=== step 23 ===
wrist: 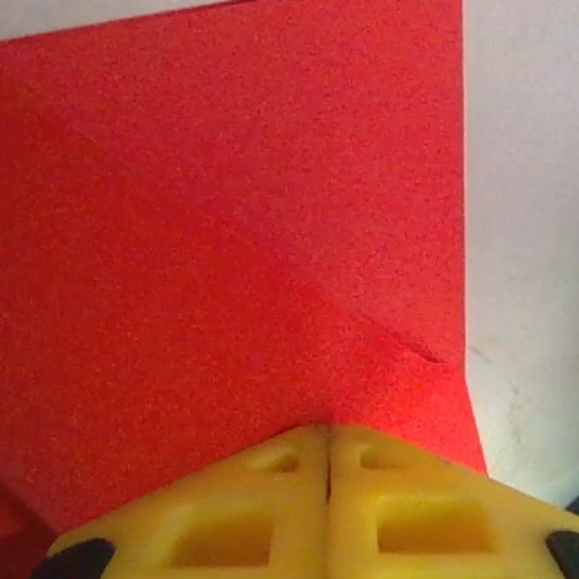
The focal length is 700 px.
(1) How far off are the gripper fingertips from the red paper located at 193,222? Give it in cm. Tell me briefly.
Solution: Around 4.3 cm, I'd say.
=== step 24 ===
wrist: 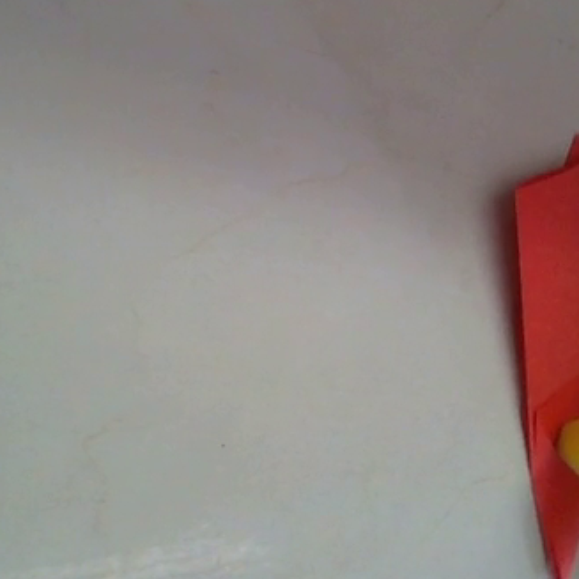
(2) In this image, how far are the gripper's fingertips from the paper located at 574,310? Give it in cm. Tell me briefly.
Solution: Around 26.5 cm to the paper located at 574,310.
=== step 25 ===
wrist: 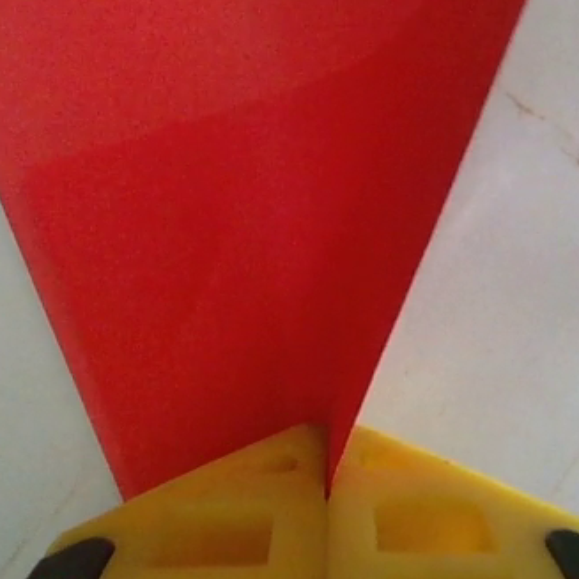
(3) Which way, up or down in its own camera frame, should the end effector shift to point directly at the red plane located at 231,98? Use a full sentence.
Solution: It has to go up to point at the red plane located at 231,98.
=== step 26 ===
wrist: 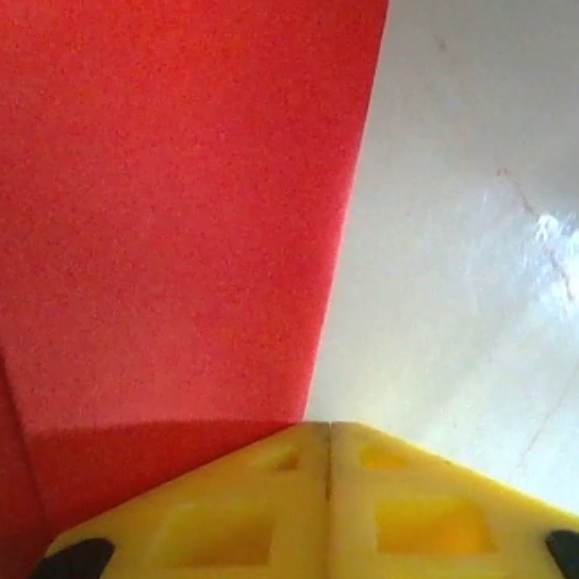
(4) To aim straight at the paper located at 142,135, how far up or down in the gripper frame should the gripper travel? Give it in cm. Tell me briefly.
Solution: Move 4.8 cm up.
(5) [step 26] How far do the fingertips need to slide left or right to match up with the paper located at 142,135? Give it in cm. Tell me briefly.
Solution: Around 1.9 cm to the left.
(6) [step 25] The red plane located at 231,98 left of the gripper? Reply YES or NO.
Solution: YES.
